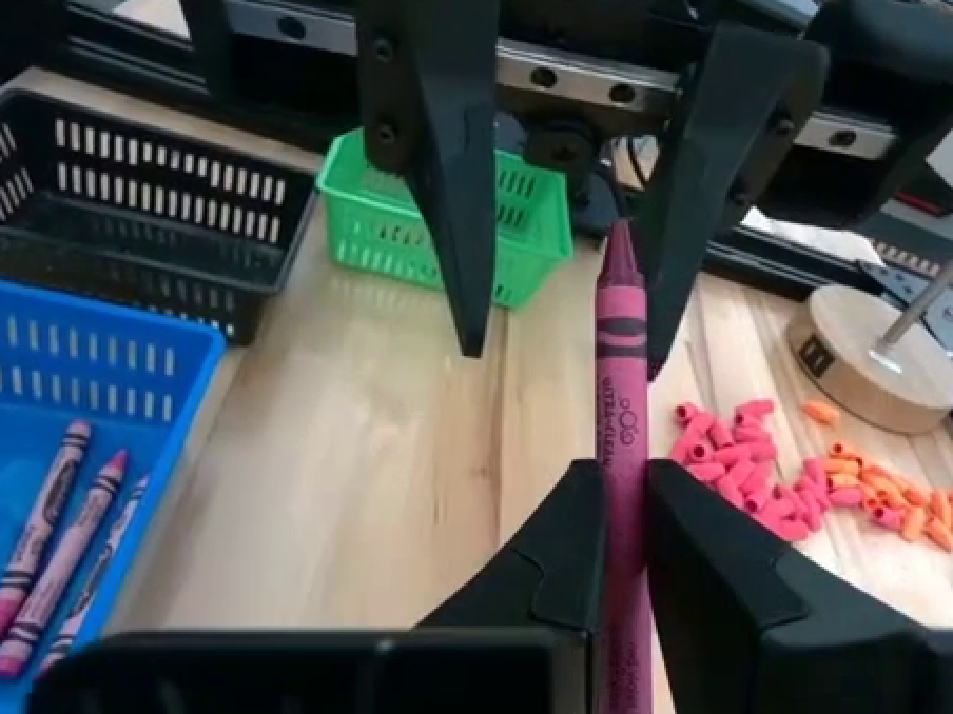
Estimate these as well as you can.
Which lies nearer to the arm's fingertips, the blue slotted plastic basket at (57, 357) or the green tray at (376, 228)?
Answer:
blue slotted plastic basket
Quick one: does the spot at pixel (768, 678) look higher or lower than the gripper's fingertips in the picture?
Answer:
lower
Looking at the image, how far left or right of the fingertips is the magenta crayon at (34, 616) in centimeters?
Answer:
19.0 to the left
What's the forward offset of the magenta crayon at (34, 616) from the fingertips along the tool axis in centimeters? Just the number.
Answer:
8.7
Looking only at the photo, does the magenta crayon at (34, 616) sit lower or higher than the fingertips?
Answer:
lower
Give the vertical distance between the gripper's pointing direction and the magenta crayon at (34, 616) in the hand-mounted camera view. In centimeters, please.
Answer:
10.2 down
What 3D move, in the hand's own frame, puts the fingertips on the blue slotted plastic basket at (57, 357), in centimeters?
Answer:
21.8 to the left, 3.6 down and 16.2 forward
